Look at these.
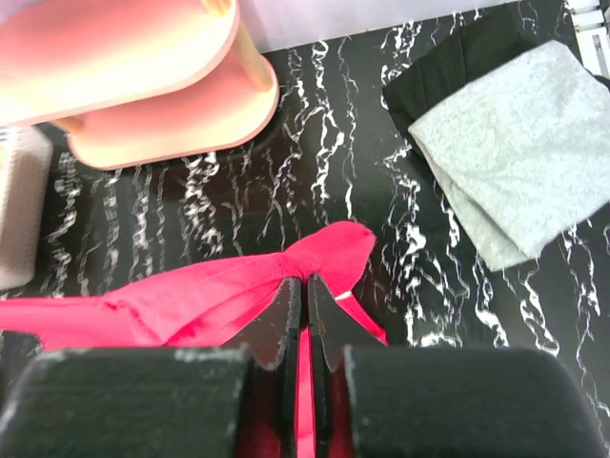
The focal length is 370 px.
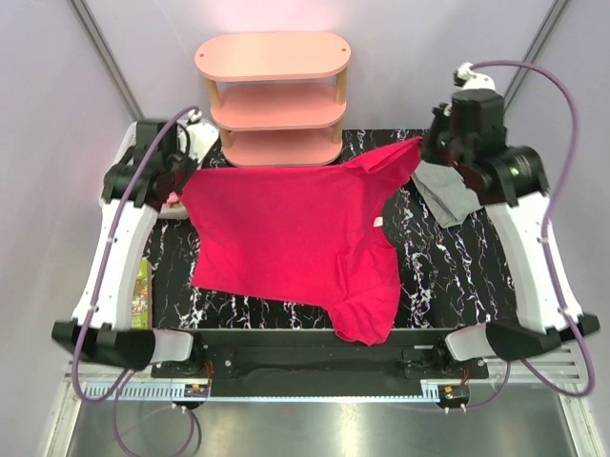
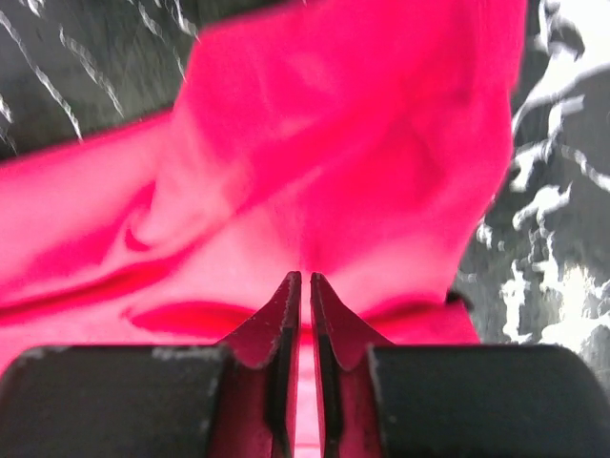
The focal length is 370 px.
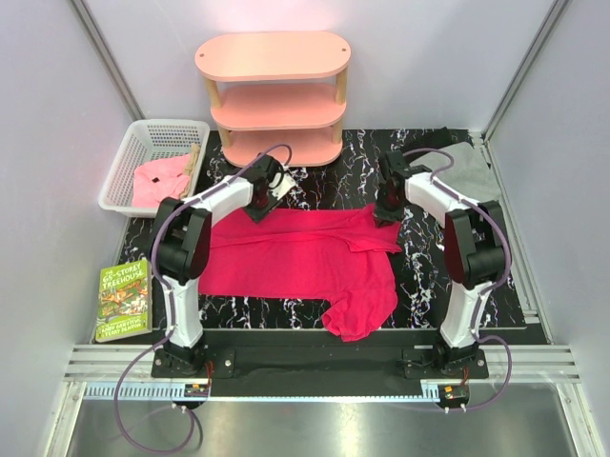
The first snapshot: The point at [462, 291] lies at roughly 49.9 cm from the camera.
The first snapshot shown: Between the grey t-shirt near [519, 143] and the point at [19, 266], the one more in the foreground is the grey t-shirt near [519, 143].
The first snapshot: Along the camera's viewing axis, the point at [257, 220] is 58.7 cm out.
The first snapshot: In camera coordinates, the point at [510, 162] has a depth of 47.0 cm.
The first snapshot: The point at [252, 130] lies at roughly 59.5 cm from the camera.
